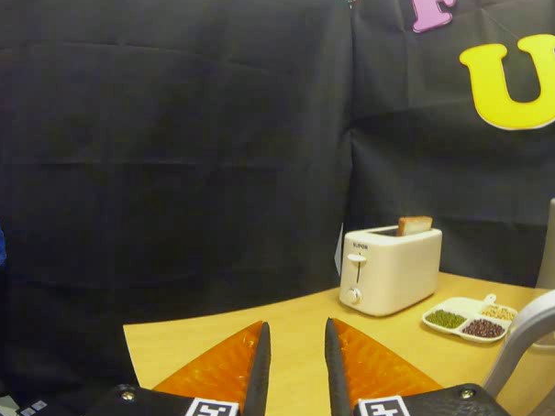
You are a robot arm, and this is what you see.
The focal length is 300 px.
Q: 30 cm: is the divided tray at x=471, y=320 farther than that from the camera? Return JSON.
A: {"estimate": true}
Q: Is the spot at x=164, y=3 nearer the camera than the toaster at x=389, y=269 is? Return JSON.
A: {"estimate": false}
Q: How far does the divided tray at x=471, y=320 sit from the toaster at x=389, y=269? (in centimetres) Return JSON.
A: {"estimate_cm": 18.4}
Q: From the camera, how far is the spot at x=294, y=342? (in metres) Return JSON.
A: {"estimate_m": 0.413}
